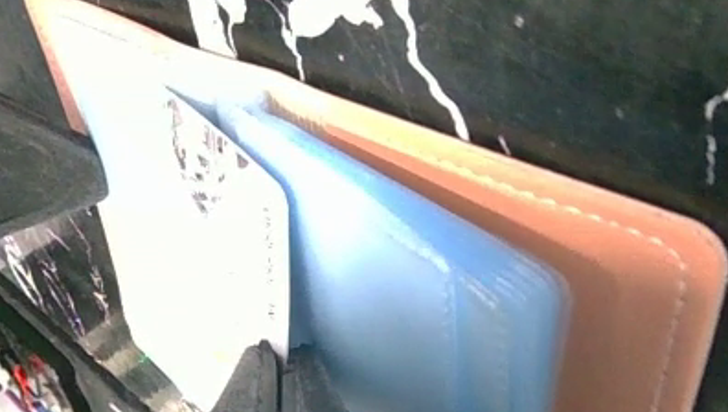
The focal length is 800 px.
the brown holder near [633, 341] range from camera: 10cm
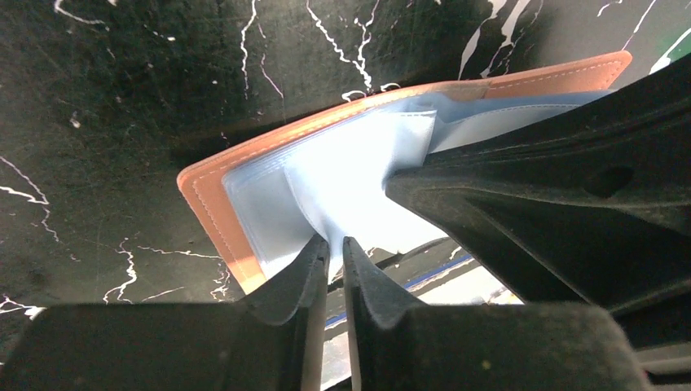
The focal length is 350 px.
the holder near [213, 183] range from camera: 10cm
